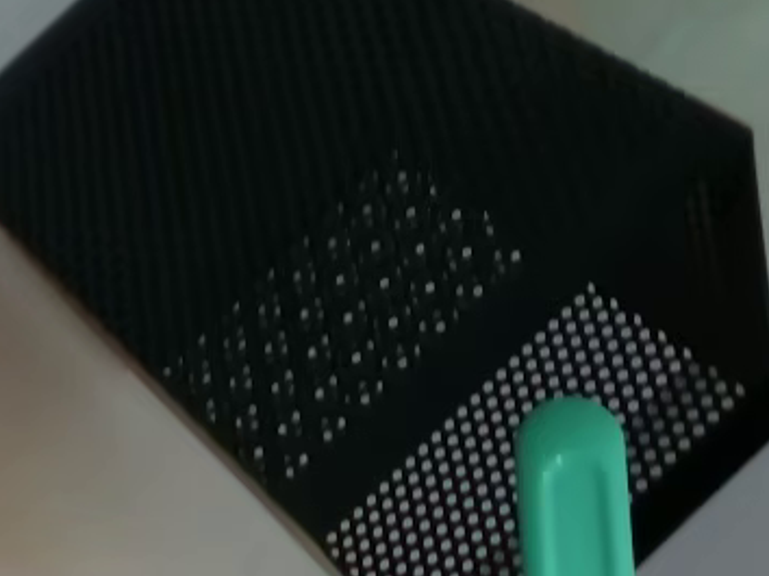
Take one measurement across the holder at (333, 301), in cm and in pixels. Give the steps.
True size ≈ 6.9 cm
Opposite edges: (203, 431), (604, 52)
Size in the image = √((604 − 203)² + (431 − 52)²) = 552 px
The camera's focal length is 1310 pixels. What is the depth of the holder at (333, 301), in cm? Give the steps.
Depth = focal length × true size ÷ size in the image = 1310 × 6.9 ÷ 552 = 16.4 cm
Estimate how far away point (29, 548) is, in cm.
28.6
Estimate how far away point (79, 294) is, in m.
0.19
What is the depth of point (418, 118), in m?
0.17
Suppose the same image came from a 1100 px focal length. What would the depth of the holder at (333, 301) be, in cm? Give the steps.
Depth = focal length × true size ÷ size in the image = 1100 × 6.9 ÷ 552 = 13.8 cm
